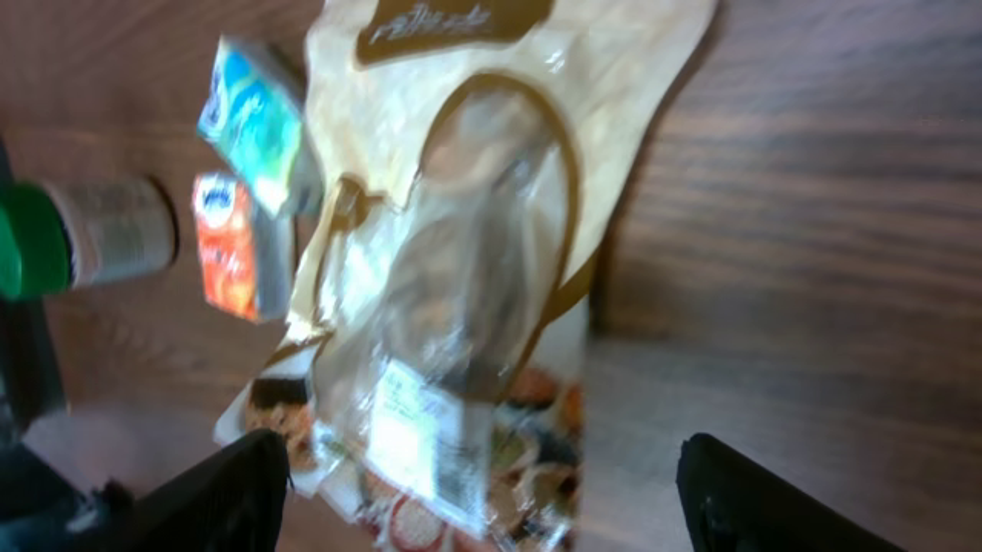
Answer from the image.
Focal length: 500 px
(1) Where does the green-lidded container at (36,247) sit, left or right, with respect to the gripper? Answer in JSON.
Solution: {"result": "left"}
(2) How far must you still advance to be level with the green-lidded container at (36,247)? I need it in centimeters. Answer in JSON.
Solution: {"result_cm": 17.8}
